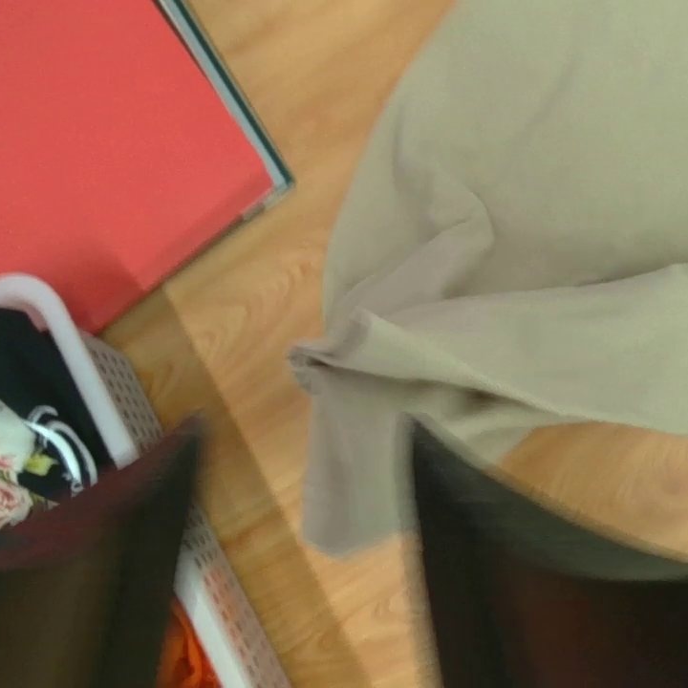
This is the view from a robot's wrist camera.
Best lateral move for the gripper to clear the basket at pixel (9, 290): right.
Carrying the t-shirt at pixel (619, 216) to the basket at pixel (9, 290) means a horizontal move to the left in the frame.
